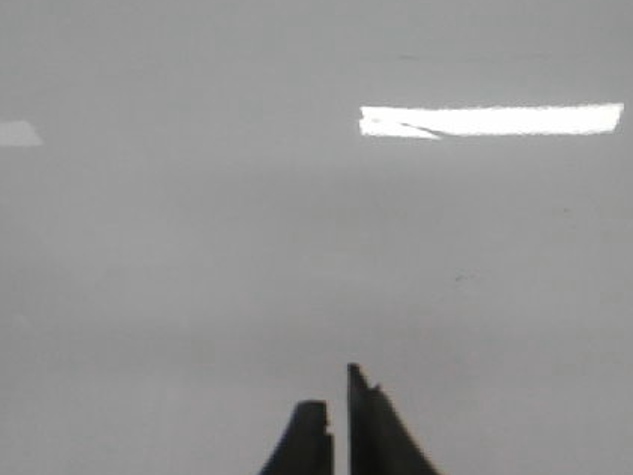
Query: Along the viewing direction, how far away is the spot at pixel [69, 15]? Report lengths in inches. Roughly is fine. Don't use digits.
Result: fourteen inches
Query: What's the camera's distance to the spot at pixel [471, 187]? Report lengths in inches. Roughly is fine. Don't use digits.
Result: thirteen inches
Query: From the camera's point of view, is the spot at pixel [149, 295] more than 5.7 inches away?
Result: yes
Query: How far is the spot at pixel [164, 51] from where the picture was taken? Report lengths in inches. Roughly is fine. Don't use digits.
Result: fourteen inches
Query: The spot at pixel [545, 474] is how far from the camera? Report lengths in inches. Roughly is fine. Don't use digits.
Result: thirteen inches
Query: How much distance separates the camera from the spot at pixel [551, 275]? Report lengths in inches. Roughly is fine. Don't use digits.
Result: thirteen inches
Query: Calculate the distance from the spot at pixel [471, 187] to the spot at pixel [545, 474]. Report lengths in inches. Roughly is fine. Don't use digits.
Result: five inches
